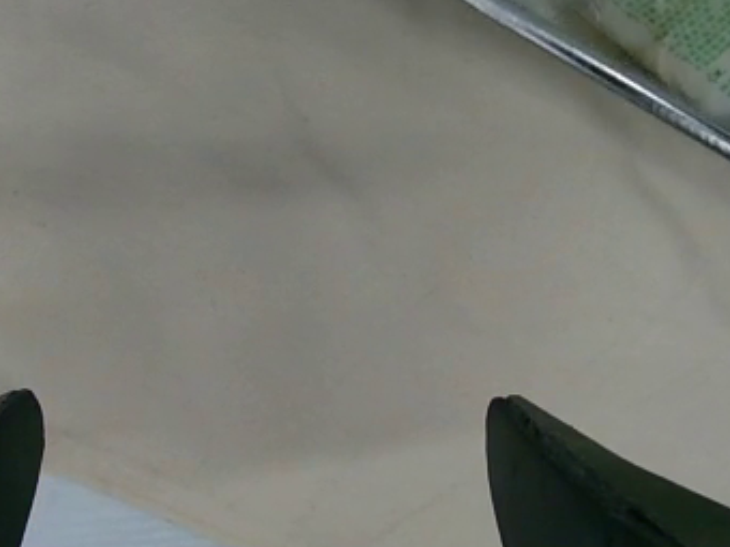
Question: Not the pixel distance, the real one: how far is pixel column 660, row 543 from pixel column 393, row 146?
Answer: 166 mm

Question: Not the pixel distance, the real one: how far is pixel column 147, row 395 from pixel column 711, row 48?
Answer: 183 mm

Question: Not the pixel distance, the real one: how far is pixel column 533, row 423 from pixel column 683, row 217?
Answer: 155 mm

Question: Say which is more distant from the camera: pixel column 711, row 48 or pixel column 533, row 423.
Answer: Pixel column 711, row 48

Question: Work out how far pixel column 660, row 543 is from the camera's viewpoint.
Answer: 84 mm

